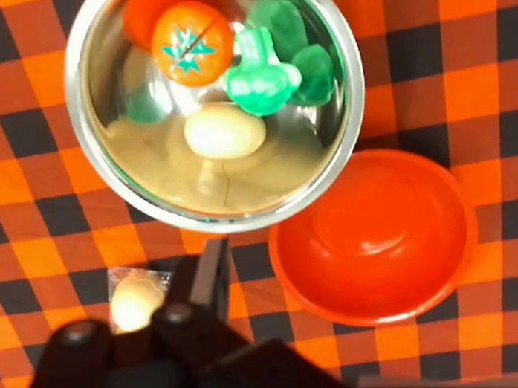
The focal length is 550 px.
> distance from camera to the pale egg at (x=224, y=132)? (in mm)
416 mm.
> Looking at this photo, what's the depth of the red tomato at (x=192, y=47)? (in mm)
370 mm.
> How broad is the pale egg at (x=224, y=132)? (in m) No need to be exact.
0.04 m.
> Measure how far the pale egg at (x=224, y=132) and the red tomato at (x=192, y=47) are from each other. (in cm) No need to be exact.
7 cm.
